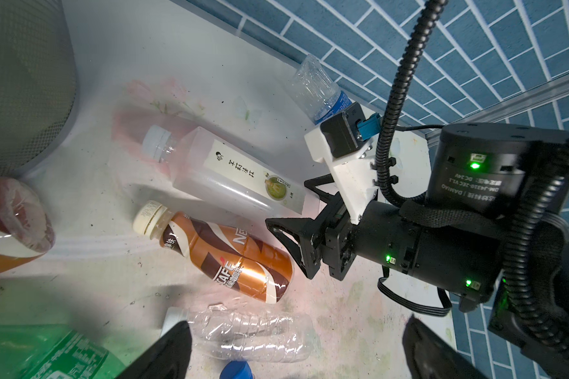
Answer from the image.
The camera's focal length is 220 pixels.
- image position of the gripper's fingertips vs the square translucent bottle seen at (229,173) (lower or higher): lower
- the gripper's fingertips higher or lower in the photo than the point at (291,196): lower
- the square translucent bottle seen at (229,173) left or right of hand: left
